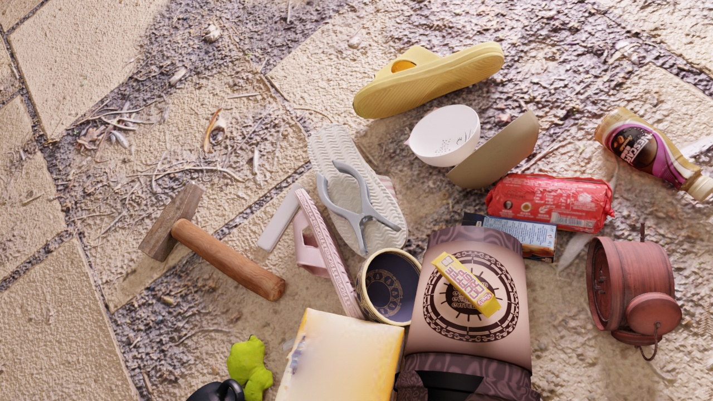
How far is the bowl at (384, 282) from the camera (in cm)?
75.1
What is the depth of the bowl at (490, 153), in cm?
74.6
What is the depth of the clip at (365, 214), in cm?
79.5
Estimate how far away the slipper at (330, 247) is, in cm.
79.8
